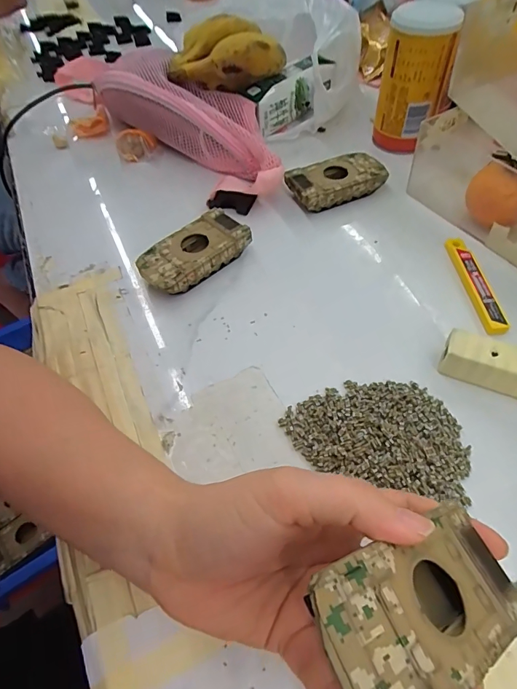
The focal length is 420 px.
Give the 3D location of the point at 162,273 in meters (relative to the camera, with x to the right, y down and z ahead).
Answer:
(-0.080, -0.059, 0.351)

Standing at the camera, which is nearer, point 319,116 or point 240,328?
point 240,328

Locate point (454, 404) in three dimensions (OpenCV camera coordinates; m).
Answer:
(0.139, 0.043, 0.299)

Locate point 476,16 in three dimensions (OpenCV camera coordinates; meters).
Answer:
(0.180, -0.270, 0.347)

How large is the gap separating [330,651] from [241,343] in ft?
0.742

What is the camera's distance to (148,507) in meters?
0.182

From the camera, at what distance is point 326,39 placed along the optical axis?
0.427 m

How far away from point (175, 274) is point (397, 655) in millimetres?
288

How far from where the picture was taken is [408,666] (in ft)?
0.426

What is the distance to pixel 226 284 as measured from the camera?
1.218ft

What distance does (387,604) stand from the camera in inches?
5.49

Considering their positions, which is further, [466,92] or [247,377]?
[466,92]

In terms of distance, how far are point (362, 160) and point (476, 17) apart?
137mm

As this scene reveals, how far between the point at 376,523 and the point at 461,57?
408 mm

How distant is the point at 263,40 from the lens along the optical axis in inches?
17.21

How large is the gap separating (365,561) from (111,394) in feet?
0.704

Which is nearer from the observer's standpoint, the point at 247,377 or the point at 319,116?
the point at 247,377

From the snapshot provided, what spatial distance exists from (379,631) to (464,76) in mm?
445

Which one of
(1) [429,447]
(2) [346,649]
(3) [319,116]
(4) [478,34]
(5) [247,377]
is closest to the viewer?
(2) [346,649]

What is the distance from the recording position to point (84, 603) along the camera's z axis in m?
0.229

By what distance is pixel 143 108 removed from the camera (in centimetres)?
46.6

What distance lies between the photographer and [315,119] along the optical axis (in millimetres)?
484

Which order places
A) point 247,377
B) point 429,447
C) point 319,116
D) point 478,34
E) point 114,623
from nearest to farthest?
1. point 114,623
2. point 429,447
3. point 247,377
4. point 478,34
5. point 319,116
